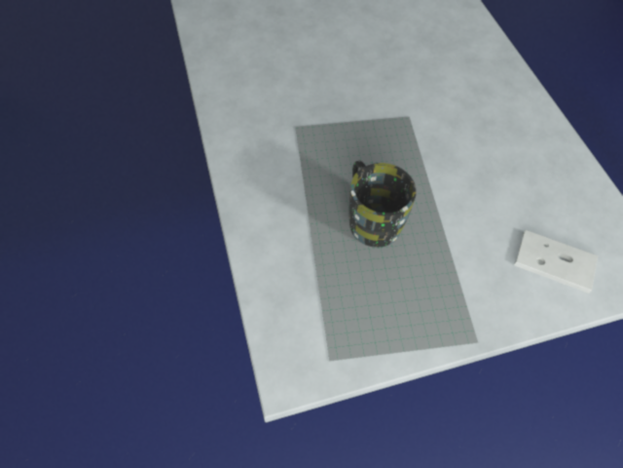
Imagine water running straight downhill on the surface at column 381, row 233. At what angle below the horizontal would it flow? 87°.
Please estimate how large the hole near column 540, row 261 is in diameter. 0.014 m.
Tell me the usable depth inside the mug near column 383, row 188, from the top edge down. 0.095 m.
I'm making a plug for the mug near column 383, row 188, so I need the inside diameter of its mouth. 0.087 m.
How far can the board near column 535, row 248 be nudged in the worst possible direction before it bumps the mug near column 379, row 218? 0.182 m.
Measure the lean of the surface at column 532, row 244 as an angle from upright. 90°.
